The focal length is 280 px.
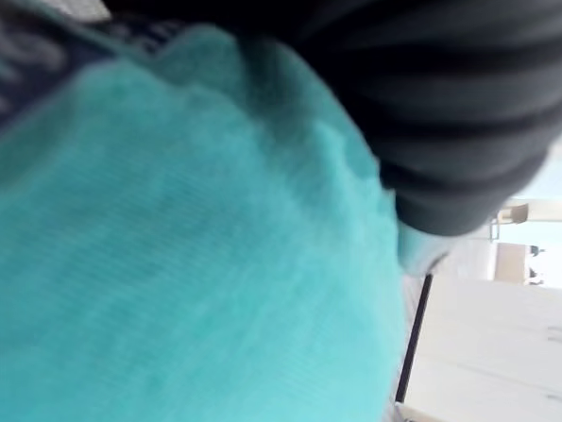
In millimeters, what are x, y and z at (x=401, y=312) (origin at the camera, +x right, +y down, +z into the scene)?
(35, 29, 81)

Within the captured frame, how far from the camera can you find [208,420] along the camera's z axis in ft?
0.158

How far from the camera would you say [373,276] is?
68mm

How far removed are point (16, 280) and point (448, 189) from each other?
0.247 feet

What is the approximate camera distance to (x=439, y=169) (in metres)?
0.061

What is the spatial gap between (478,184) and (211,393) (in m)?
0.066

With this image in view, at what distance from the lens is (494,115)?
0.058 m

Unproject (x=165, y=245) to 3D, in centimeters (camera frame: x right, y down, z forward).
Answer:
(-1.7, 0.5, 4.3)

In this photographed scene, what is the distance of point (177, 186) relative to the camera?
0.133 ft

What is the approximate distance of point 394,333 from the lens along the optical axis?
0.075m

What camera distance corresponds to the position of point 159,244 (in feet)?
0.140

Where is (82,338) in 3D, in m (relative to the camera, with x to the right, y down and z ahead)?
(-0.028, 0.018, 0.040)

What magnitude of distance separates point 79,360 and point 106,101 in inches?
1.43

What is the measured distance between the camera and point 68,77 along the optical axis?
0.145ft

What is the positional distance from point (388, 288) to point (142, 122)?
0.214 ft

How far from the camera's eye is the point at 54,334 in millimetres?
38

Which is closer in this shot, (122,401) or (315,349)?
(122,401)

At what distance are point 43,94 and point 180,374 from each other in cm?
4.9

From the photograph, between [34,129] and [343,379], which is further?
[343,379]
